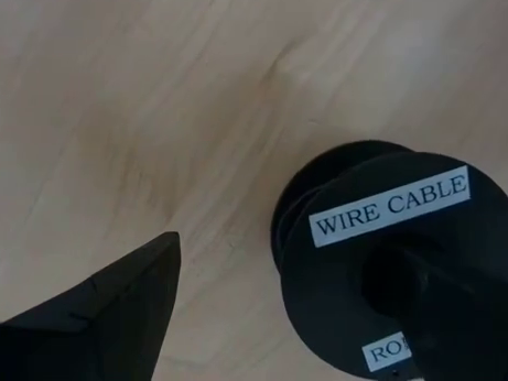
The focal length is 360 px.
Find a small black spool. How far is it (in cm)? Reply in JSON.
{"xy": [472, 230], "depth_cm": 9.4}
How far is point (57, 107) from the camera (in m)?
0.116
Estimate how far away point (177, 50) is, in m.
0.113
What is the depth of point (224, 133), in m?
0.119
